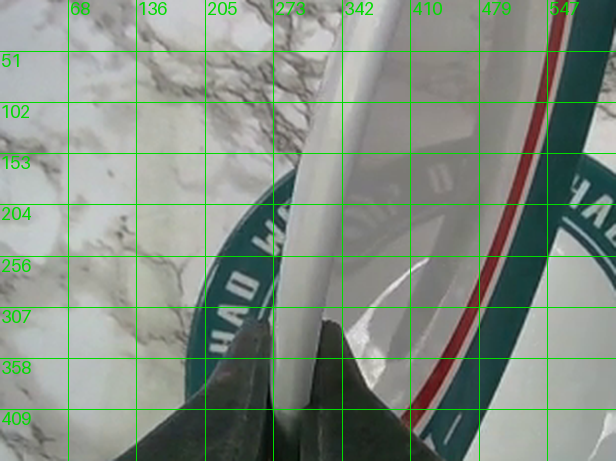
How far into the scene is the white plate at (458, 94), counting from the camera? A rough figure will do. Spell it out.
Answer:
One hundred eighty-five millimetres.
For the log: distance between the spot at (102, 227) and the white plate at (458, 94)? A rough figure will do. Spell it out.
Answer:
Three hundred millimetres.
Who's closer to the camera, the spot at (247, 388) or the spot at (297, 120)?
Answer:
The spot at (247, 388).
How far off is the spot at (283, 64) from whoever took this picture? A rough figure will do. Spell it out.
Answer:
Four hundred forty-three millimetres.
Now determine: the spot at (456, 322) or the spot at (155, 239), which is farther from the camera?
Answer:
The spot at (155, 239).
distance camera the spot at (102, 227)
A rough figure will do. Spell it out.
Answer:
Four hundred forty-two millimetres.
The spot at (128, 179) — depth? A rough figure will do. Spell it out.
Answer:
Four hundred forty-nine millimetres.
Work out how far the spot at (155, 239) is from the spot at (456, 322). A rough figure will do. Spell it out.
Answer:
Two hundred fifty-two millimetres.
